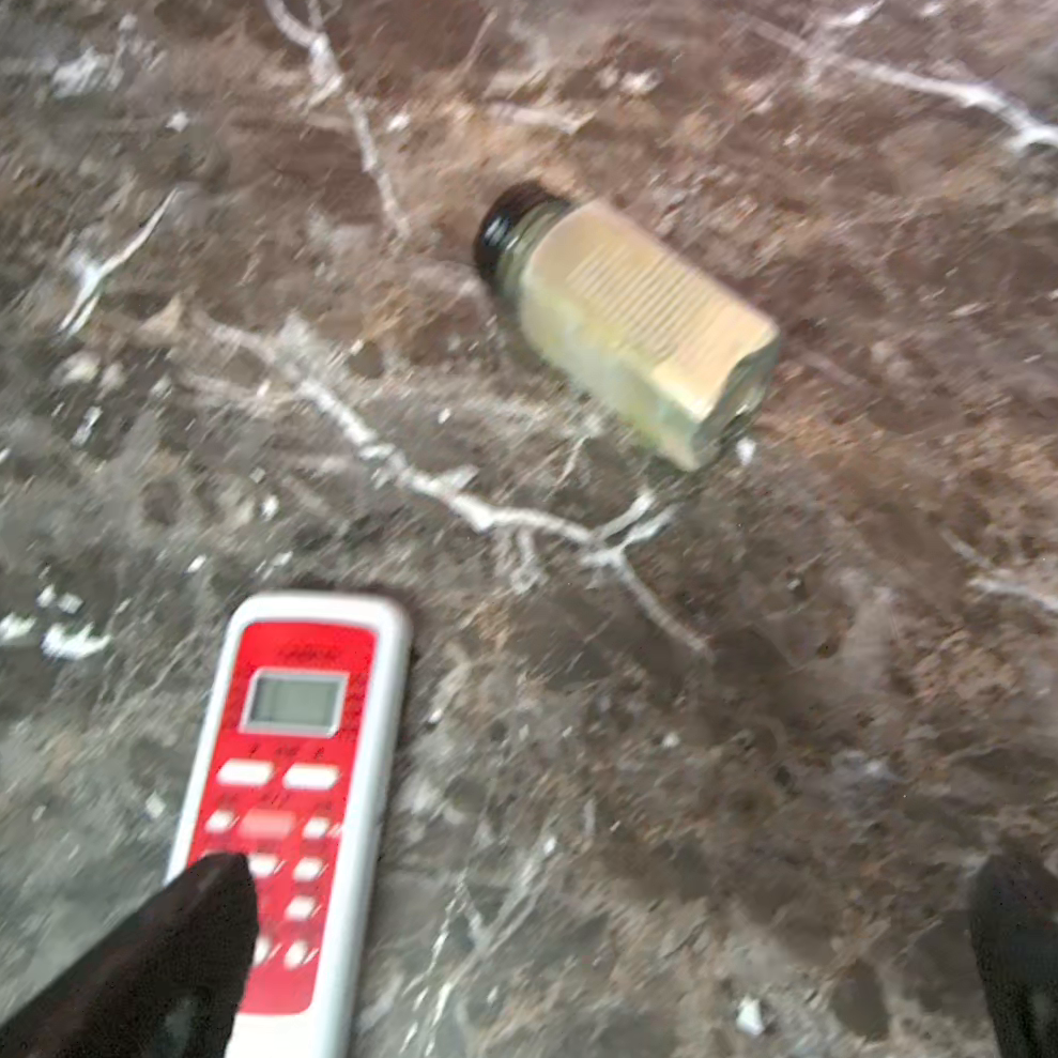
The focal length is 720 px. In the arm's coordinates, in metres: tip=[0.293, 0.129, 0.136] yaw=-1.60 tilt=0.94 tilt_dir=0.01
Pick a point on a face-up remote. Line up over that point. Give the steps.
Face-up remote: pixel (306, 702)
Spot straight below the gripper: (620, 882)
Error right in the picture ≈ -0.091 m
Error up in the picture ≈ 0.045 m
Picture right, in the arm's axes = (cos(yaw), sin(yaw)) = (cos(-1.60), sin(-1.60)) = (-0.029, -1.000)
Picture up, in the arm's axes = (-sin(yaw), cos(yaw)) = (1.000, -0.029)
Move = error right · picture right + error up · picture up = -0.091 · (-0.029, -1.000) + 0.045 · (1.000, -0.029) = (0.048, 0.090) m
New position = tip + move = (0.293, 0.129) + (0.048, 0.090) = (0.341, 0.219) m
Distance to move = √(0.048² + 0.090²) = 0.102 m
Lined up before moving (within 0.02 m)? 0.102 ≥ 0.02, so no
